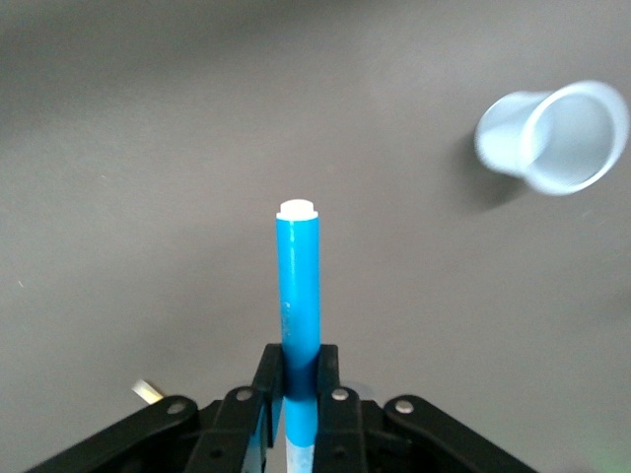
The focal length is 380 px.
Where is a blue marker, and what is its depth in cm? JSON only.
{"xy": [297, 219], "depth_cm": 13.2}
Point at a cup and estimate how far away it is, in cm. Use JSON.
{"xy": [557, 140], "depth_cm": 39.0}
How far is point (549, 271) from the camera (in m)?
0.471
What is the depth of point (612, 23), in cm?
38.8
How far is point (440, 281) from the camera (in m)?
0.465
